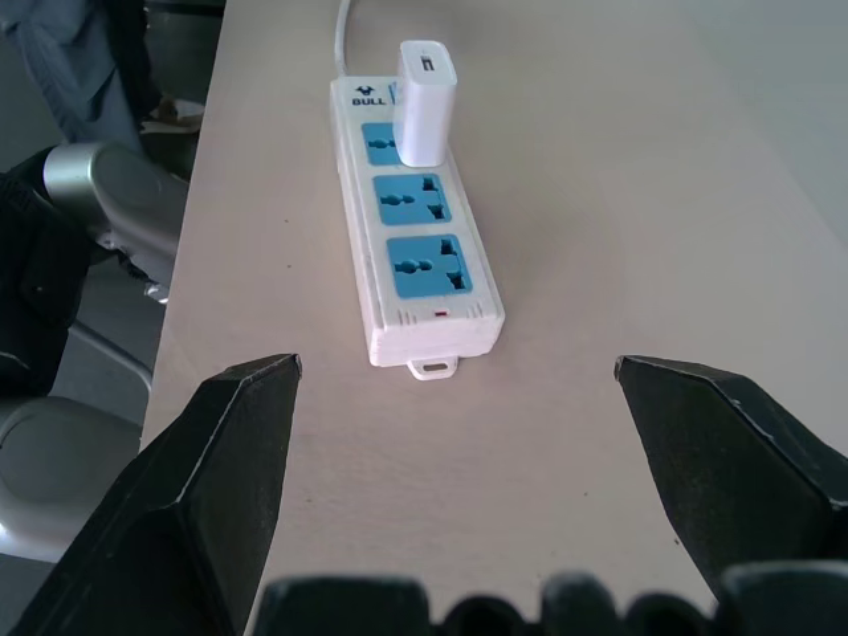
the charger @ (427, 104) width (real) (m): 0.024
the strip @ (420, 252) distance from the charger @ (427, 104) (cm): 6.8
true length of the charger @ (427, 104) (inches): 2.3
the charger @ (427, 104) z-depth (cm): 23.8
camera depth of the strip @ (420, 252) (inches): 9.2
